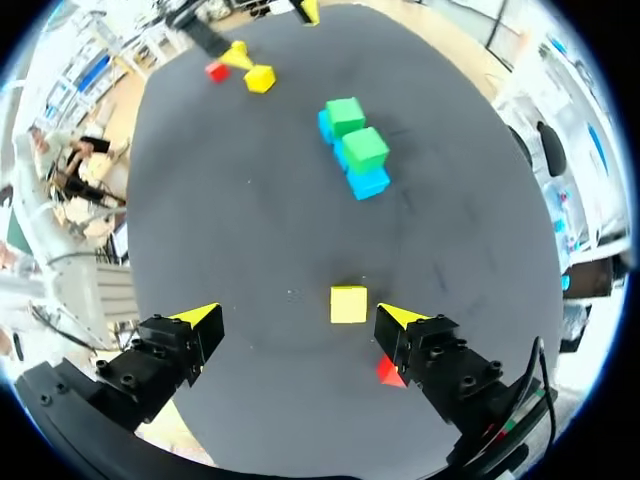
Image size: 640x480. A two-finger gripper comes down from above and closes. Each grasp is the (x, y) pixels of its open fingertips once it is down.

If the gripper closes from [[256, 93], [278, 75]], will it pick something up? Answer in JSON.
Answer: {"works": true}

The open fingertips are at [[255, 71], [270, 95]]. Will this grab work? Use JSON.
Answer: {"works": true}

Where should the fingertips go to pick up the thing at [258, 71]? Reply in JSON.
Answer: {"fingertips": [[243, 78], [281, 86]]}

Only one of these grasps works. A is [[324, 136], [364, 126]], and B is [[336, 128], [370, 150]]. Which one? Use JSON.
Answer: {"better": "A", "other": "too_narrow"}

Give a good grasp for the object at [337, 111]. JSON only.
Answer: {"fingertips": [[318, 156], [392, 146]]}

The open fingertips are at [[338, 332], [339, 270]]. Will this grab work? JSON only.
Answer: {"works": true}

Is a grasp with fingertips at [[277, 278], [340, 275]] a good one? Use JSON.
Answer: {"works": false, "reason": "slips"}

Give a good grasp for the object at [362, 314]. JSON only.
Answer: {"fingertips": [[319, 302], [373, 300]]}

